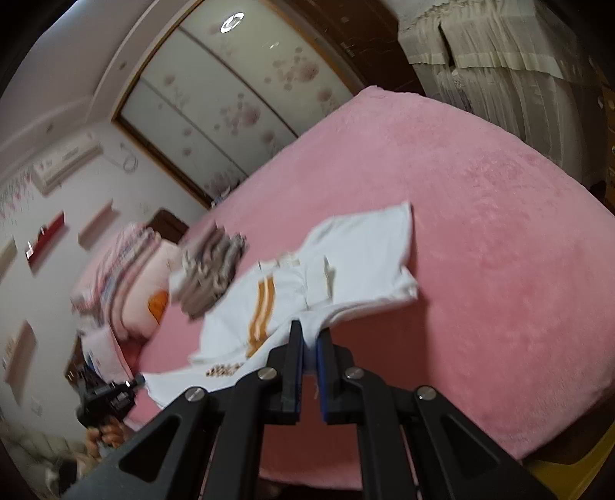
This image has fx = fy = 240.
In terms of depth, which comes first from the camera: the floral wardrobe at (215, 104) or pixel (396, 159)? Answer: pixel (396, 159)
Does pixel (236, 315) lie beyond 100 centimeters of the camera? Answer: no
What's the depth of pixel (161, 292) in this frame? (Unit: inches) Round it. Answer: 44 inches
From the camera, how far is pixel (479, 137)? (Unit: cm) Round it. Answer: 31 centimeters
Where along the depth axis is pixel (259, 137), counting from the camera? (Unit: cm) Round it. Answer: 209 centimeters
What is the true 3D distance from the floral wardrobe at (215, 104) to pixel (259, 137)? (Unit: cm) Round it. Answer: 60 centimeters
